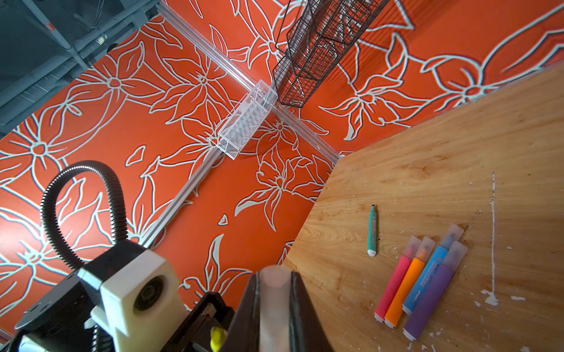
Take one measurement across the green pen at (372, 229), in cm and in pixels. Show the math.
Actual span ≈ 11.8 cm
Edge pixels: (372, 257), (373, 204)
Apparent span = sqrt((373 - 372)^2 + (257 - 204)^2) = 53 px
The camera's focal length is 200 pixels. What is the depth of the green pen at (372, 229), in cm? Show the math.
Distance = focal length * actual span / apparent span = 200 * 11.8 / 53 = 44.5 cm
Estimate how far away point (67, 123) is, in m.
0.645
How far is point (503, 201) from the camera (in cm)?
25.8
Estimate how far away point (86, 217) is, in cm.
61.4
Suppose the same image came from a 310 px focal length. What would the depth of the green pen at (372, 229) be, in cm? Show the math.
Distance = focal length * actual span / apparent span = 310 * 11.8 / 53 = 69.0 cm
